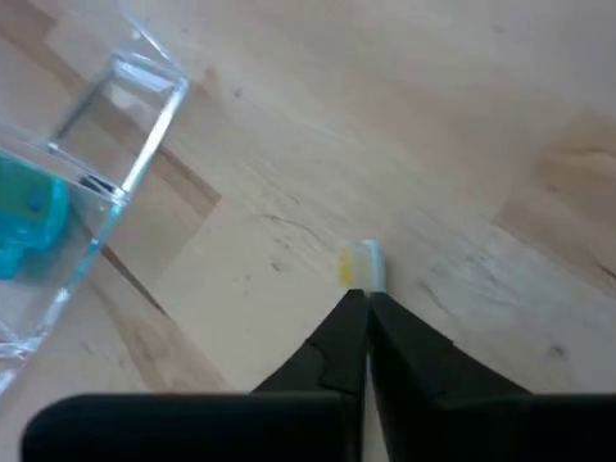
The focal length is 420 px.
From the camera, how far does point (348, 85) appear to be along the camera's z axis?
14.9cm

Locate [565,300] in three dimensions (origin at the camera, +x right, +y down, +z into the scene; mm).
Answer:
(68, 18, 106)

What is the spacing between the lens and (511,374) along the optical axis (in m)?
0.10

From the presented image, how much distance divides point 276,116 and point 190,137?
3.7 cm

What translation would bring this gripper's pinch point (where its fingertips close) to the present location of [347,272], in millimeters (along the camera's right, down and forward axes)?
(-3, -7, 18)

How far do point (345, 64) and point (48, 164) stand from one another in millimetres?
127

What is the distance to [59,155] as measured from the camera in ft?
0.63

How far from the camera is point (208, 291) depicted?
144 millimetres

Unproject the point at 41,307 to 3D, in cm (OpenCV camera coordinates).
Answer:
(-10.5, 3.0, 16.8)

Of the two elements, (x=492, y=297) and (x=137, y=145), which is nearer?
(x=492, y=297)

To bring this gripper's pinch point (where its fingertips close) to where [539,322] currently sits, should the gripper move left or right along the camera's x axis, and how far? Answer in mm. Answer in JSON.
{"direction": "right", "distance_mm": 46}

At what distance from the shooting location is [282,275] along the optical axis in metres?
0.14

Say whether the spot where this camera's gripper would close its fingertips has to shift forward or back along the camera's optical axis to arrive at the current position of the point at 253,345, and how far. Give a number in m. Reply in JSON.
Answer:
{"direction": "forward", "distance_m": 0.024}

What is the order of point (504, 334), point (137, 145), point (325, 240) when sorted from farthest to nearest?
point (137, 145)
point (325, 240)
point (504, 334)

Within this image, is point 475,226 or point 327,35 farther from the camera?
point 327,35

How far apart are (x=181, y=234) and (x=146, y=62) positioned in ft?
0.29

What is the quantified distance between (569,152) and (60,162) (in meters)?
0.20

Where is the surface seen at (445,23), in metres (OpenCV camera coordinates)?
(0.048, -0.072, 0.142)

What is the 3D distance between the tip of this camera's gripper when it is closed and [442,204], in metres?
0.04

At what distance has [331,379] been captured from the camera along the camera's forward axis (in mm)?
62

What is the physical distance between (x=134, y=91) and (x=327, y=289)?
0.13m

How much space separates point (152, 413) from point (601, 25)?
15.6 cm

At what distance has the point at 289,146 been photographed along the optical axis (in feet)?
0.49

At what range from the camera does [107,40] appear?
20.5cm

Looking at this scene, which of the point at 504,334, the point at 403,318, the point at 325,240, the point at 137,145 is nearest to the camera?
the point at 403,318

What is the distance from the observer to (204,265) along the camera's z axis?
148 millimetres

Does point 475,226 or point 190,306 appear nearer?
point 475,226
